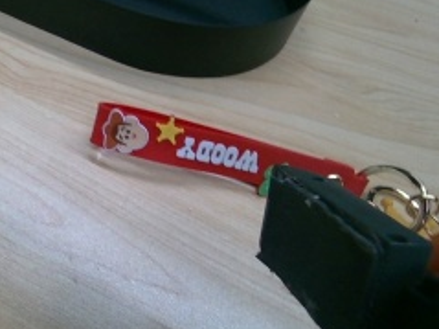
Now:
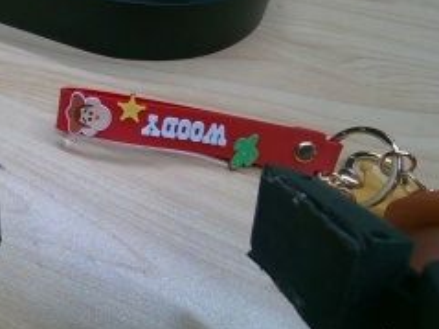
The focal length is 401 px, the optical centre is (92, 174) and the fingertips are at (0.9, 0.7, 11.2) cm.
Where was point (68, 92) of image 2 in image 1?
[107, 108]
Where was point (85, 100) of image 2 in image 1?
[124, 118]
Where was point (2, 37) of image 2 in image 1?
[32, 40]
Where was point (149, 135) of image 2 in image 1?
[184, 157]
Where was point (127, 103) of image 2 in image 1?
[166, 125]
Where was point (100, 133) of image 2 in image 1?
[135, 151]
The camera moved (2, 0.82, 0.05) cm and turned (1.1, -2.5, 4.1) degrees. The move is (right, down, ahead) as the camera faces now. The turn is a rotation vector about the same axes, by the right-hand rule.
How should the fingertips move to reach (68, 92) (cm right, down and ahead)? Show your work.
In image 1: (107, 108)
Lens distortion: small
Without the rotation = (107, 108) rotated by (-1.1, 2.5, -4.1) degrees = (120, 114)
Shift in x = 120 − 68 = 52 px
Pixels from centre = 120 − 92 = 28 px
Depth = (focal length × move right − pixels from centre × move ahead) ÷ shift = (401 × 2 − 28 × 0.05) ÷ 52 = (802 − 1.4) ÷ 52 = 800.6 ÷ 52 = 15.4 cm
Right of the camera = (x − centre x) × depth ÷ focal length = (68 − 92) × 15.4 ÷ 401 = -0.9 cm
Down from the camera = (y − centre y) × depth ÷ focal length = (92 − 174) × 15.4 ÷ 401 = -3.1 cm
From the fingertips = (right, down, depth) − fingertips = (-0.9, -3.1, 15.4) − (0.9, 0.7, 11.2) = (-1.8, -3.8, 4.2) cm
If I closed now, would that point be between the fingertips? no
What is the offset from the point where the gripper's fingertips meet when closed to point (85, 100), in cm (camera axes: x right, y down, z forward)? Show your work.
In image 1: (124, 118)
Lens distortion: small
Without the rotation = (124, 118) rotated by (-1.1, 2.5, -4.1) degrees = (138, 123)
Shift in x = 138 − 85 = 53 px
Pixels from centre = 138 − 92 = 46 px
Depth = (focal length × move right − pixels from centre × move ahead) ÷ shift = (401 × 2 − 46 × 0.05) ÷ 53 = (802 − 2.3) ÷ 53 = 799.7 ÷ 53 = 15.1 cm
Right of the camera = (x − centre x) × depth ÷ focal length = (85 − 92) × 15.1 ÷ 401 = -0.3 cm
Down from the camera = (y − centre y) × depth ÷ focal length = (100 − 174) × 15.1 ÷ 401 = -2.8 cm
From the fingertips = (right, down, depth) − fingertips = (-0.3, -2.8, 15.1) − (0.9, 0.7, 11.2) = (-1.2, -3.5, 3.9) cm
If I closed now, would that point be between the fingertips? no
